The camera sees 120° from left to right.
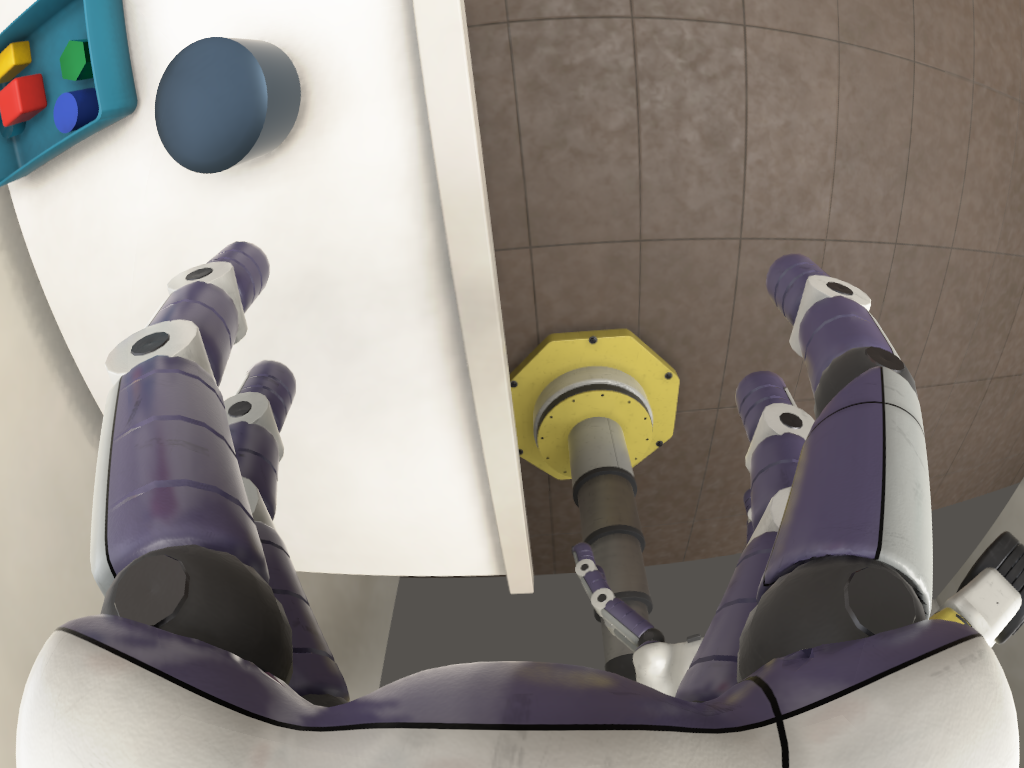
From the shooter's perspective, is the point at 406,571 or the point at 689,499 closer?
the point at 406,571

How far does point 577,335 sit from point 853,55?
3.889ft

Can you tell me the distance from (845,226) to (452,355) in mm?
1387

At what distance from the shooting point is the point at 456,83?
267 mm

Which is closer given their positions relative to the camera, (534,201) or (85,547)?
(85,547)

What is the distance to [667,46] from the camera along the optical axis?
962 mm

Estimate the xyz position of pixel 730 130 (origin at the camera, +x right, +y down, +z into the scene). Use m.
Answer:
(0.570, -0.661, 1.072)

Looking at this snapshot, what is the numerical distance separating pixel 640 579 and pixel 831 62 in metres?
1.42

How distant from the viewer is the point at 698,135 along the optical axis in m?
1.09

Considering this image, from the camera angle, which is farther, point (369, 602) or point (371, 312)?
point (369, 602)

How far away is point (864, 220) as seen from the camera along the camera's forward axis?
1.17 metres

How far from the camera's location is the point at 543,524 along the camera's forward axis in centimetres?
191.3

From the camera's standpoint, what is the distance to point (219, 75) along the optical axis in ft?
0.71

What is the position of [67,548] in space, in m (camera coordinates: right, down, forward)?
(-0.551, 0.204, 0.404)

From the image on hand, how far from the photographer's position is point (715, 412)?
62.40 inches

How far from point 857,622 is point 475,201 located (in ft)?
1.03

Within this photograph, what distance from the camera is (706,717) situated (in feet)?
0.13

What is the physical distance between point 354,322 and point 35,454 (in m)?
0.45

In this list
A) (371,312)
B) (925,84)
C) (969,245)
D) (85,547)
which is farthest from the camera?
(969,245)

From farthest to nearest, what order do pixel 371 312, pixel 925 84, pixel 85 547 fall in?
1. pixel 925 84
2. pixel 85 547
3. pixel 371 312

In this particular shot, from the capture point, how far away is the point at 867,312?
129 millimetres

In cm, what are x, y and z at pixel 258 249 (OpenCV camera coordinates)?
(-10.5, -5.6, 17.9)

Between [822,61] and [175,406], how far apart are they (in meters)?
1.51
